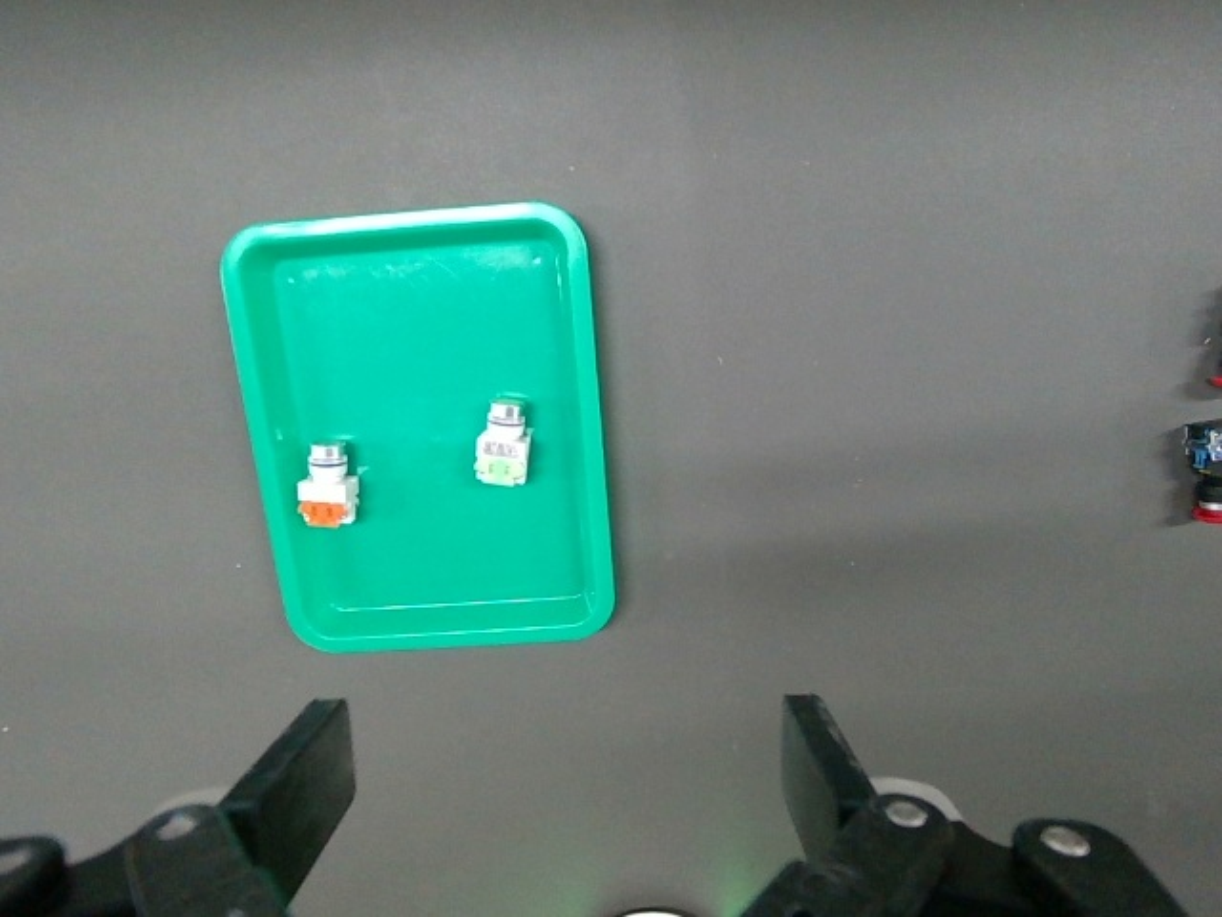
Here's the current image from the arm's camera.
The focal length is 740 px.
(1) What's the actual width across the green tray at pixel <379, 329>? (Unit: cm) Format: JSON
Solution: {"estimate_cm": 26.6}
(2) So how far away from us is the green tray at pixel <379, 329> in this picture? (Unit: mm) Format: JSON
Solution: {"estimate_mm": 563}
